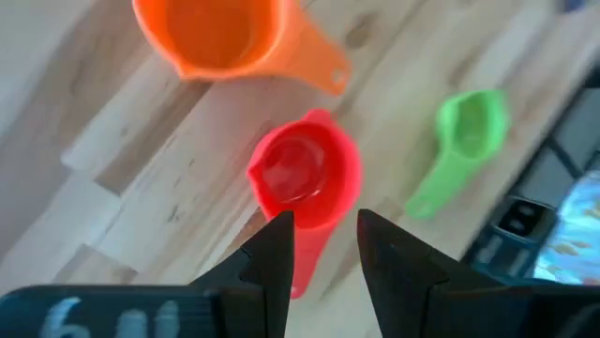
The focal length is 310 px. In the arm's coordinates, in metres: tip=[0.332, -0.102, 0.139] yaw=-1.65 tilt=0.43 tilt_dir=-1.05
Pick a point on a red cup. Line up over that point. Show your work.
Red cup: at (305, 178)
Where the gripper would land: (257, 181)
Gap right in the picture ≈ 0.044 m
Gap up in the picture ≈ -0.003 m
Picture right, in the arm's axes = (cos(yaw), sin(yaw)) = (cos(-1.65), sin(-1.65)) = (-0.079, -0.997)
Picture up, in the arm's axes = (-sin(yaw), cos(yaw)) = (0.997, -0.079)
Move = gap right × picture right + gap up × picture up = 0.044 × (-0.079, -0.997) + (-0.003) × (0.997, -0.079) = (-0.006, -0.044) m
New position = tip + move = (0.332, -0.102) + (-0.006, -0.044) = (0.326, -0.146) m
Distance to move = √((-0.006)² + (-0.044)²) = 0.044 m
Lined up before the move (within 0.02 m)? 0.044 ≥ 0.02, so no
